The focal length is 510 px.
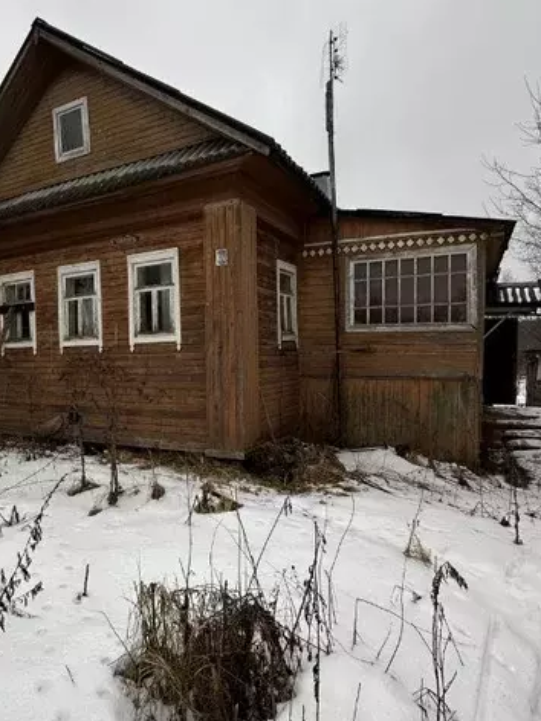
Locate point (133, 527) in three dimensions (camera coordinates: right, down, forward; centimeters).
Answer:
(-130, 158, 474)

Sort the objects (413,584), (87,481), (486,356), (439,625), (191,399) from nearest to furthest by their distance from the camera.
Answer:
(439,625)
(413,584)
(87,481)
(191,399)
(486,356)

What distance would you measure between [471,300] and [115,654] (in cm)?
767

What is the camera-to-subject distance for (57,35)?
8.93 meters

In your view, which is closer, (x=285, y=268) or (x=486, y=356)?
(x=285, y=268)

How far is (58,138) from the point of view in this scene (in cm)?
964

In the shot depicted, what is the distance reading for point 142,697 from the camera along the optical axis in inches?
93.3

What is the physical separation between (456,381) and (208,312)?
13.8ft

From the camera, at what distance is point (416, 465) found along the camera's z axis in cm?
836

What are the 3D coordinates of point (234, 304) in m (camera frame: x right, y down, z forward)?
(-0.55, -0.82, 7.52)

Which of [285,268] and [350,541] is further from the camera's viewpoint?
[285,268]

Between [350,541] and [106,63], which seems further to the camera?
[106,63]

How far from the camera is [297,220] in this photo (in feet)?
31.5

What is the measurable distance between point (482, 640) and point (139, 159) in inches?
322

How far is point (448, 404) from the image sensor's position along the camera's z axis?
8855mm

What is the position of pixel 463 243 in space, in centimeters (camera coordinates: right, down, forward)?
(305, -188, 875)

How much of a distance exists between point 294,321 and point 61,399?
15.2 ft

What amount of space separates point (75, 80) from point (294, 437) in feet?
25.7

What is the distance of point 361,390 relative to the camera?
9398mm

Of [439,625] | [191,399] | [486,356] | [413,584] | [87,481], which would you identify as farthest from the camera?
[486,356]

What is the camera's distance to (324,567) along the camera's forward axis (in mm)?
4008

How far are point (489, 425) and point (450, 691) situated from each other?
1028 cm

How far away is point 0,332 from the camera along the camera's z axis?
32.9 feet
